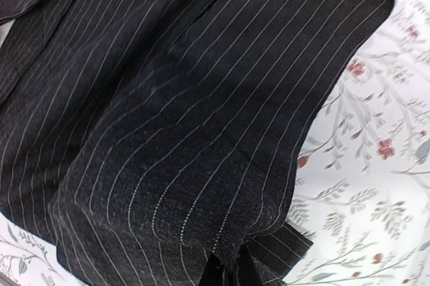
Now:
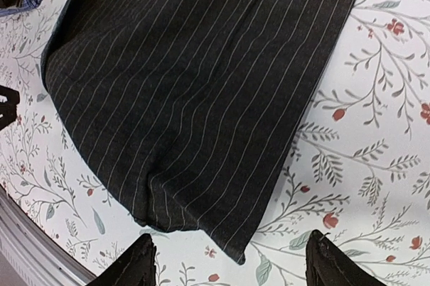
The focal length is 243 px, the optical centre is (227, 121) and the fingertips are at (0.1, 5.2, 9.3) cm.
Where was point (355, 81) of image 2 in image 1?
[317, 128]
